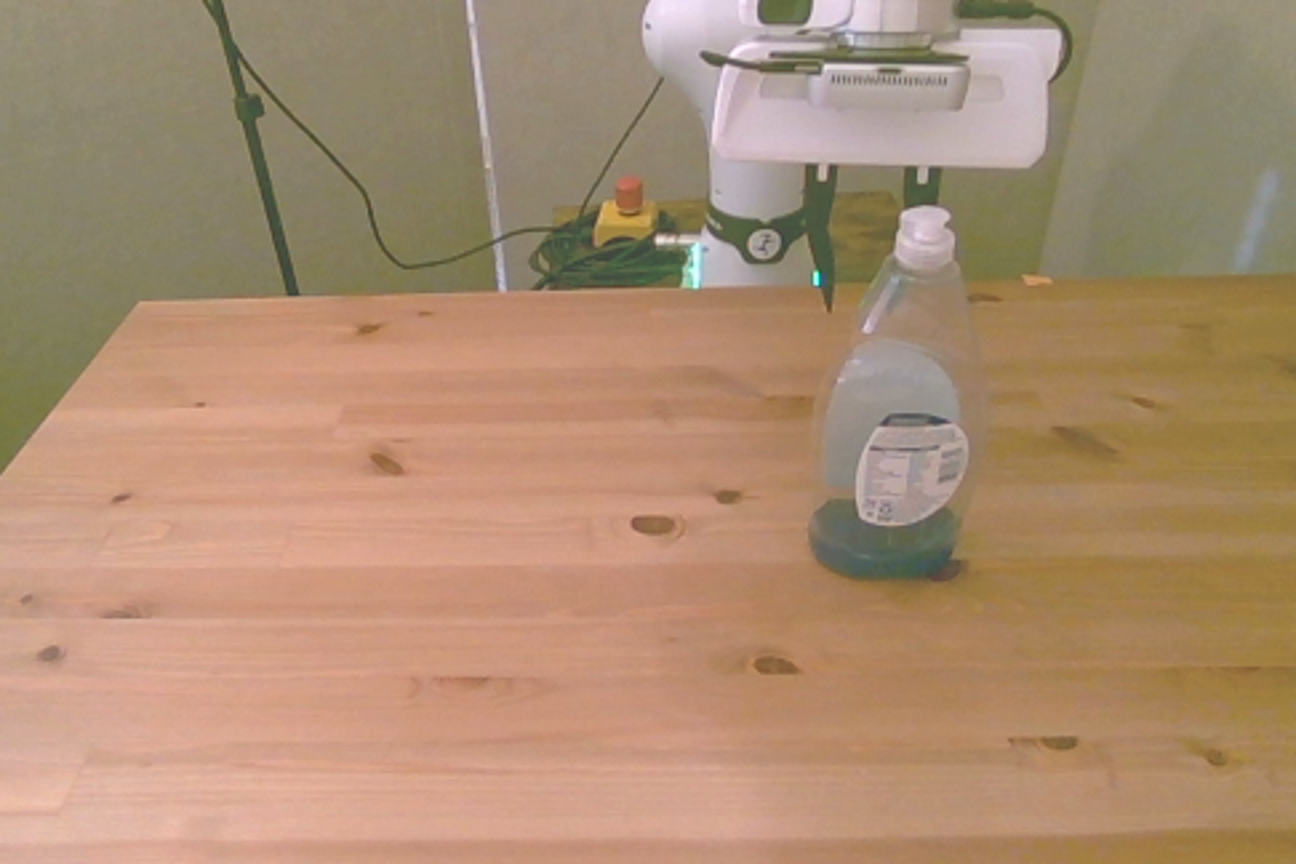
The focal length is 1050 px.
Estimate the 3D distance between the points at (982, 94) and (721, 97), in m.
0.152
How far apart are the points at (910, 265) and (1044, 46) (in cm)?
14.7
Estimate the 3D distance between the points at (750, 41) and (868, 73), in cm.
7.3
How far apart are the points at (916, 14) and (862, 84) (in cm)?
5.4
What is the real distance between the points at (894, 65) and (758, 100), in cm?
8.1
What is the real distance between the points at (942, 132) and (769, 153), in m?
0.103
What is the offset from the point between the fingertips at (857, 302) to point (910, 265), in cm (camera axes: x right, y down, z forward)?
2.7, -2.2, -2.7
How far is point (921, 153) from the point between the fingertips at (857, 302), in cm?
10.9
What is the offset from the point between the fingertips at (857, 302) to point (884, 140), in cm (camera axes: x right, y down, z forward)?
0.1, -9.4, -6.2
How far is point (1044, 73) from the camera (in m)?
0.602
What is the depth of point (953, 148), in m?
0.626
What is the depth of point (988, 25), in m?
0.610
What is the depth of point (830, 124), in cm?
63.3
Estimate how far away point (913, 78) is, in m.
0.617
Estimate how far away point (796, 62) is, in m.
0.620
